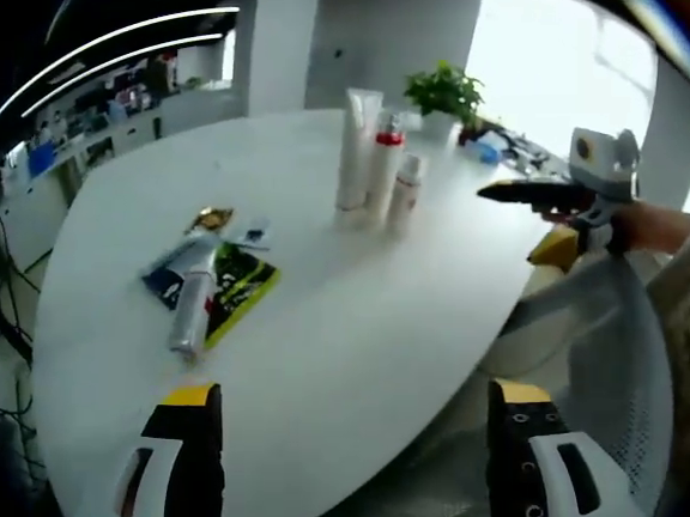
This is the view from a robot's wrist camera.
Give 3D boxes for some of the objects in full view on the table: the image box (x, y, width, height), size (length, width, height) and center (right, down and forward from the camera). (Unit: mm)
1. white squeeze tube: [168, 248, 49, 113], [101, 32, 32], [-137, 46, 206] mm

